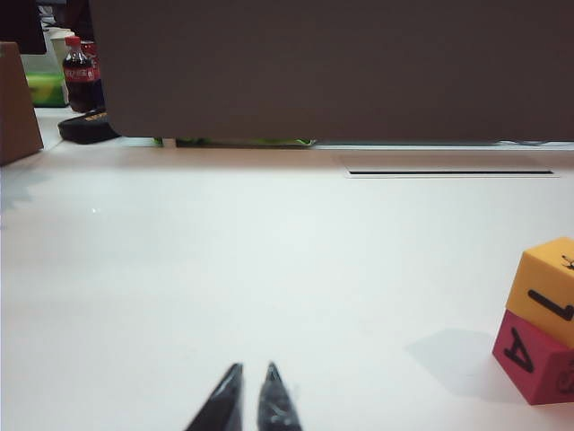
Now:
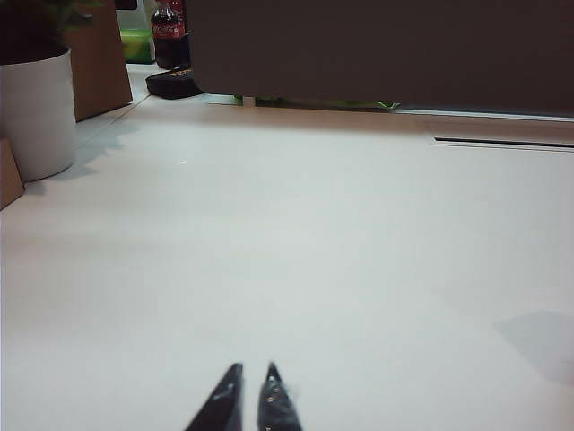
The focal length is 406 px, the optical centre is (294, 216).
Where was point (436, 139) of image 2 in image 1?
[350, 173]
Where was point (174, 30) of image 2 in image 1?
[88, 73]
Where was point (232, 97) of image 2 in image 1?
[152, 139]
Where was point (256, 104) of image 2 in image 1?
[178, 145]
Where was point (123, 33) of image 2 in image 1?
[31, 77]
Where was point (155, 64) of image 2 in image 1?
[69, 107]
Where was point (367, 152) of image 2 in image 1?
[288, 188]
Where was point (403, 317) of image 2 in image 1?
[326, 350]
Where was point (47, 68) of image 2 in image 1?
out of view
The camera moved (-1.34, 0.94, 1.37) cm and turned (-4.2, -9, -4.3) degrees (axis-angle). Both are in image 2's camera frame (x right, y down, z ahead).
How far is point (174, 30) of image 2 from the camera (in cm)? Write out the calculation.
Same point in image 1: (88, 73)
Lens distortion: small
Without the rotation = (88, 73) rotated by (4.2, 9, 4.3) degrees = (170, 36)
Parallax in y = 36 − 30 = 6 px, too small to triangulate
Estimated depth ≈ 92.6 cm
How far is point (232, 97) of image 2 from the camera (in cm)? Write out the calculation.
Same point in image 1: (152, 139)
Lens distortion: small
Without the rotation = (152, 139) rotated by (4.2, 9, 4.3) degrees = (226, 103)
Parallax in x = 226 − 232 = -6 px, too small to triangulate
Estimated depth ≈ 80.4 cm
